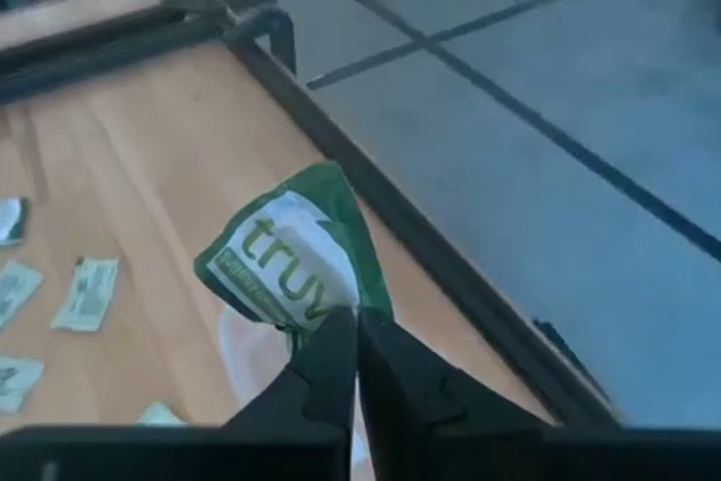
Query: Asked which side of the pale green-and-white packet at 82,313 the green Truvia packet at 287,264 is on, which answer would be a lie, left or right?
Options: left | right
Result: left
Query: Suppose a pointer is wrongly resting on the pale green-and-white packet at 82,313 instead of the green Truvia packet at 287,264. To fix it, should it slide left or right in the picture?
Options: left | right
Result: right
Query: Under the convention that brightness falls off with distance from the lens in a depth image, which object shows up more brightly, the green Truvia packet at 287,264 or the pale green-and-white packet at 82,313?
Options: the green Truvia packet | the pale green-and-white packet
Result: the green Truvia packet
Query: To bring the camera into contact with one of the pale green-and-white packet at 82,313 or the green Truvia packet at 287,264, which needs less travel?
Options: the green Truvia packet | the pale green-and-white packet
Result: the green Truvia packet
